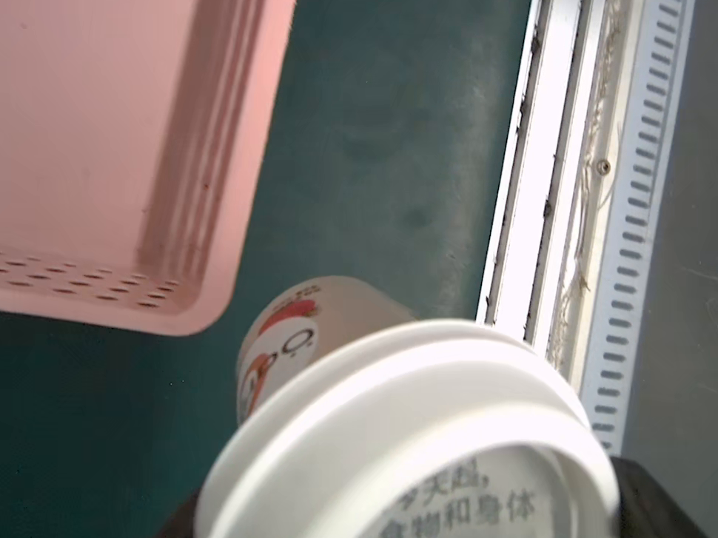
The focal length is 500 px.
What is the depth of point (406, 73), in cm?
29.6
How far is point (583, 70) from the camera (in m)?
0.331
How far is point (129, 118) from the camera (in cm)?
25.2
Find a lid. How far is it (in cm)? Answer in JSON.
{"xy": [351, 493], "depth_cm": 6.3}
